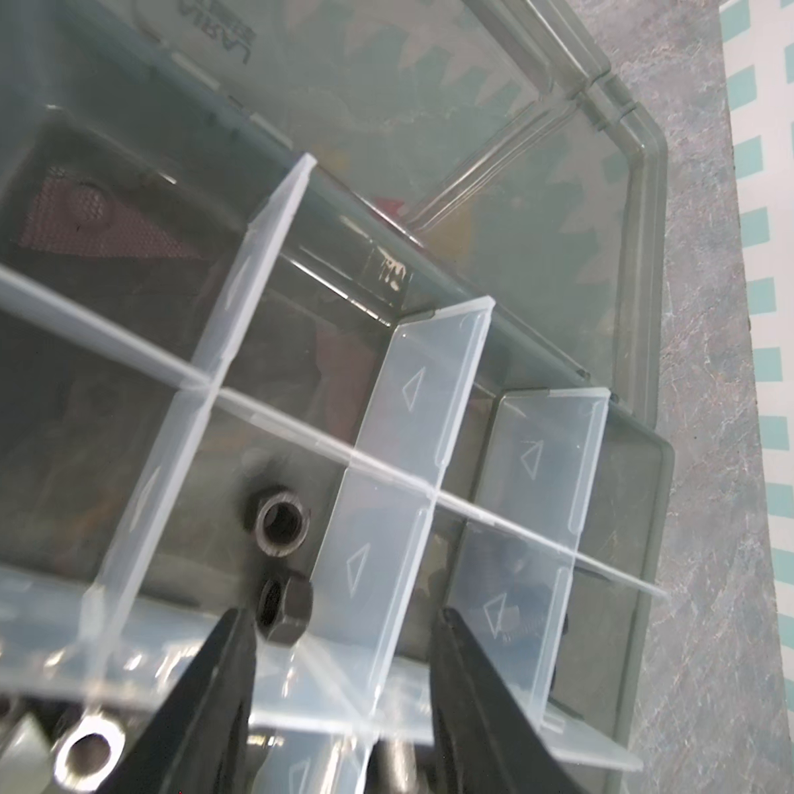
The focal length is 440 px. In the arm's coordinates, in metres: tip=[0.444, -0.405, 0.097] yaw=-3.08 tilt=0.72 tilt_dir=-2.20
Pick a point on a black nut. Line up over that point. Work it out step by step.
Black nut: pixel (284, 613)
Going straight down, the gripper lands at: (232, 551)
Gap right in the picture ≈ 0.012 m
Gap up in the picture ≈ -0.016 m
Picture right, in the arm's axes = (cos(yaw), sin(yaw)) = (cos(-3.08), sin(-3.08)) = (-0.998, -0.062)
Picture up, in the arm's axes = (-sin(yaw), cos(yaw)) = (0.062, -0.998)
Move = gap right * picture right + gap up * picture up = 0.012 * (-0.998, -0.062) + (-0.016) * (0.062, -0.998) = (-0.013, 0.015) m
Target = tip + move = (0.444, -0.405) + (-0.013, 0.015) = (0.431, -0.390) m
Distance to move = sqrt((-0.013)^2 + 0.015^2) = 0.01985 m
Lined up already (within 0.02 m)? 0.01985 < 0.02, so yes
